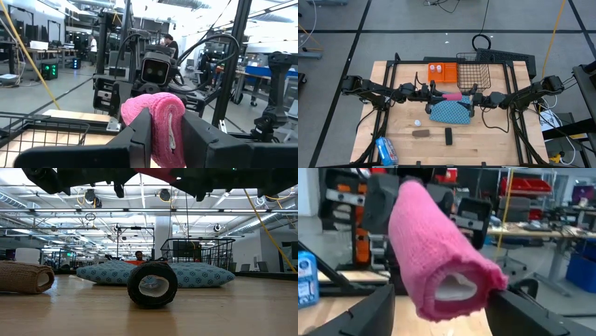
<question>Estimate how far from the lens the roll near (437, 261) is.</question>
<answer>Depth: 3.5 in.</answer>
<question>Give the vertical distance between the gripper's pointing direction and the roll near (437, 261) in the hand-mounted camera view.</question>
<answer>0.9 in up in the wrist view.</answer>
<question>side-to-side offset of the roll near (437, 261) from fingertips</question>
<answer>Approximately 0.1 in to the left.</answer>
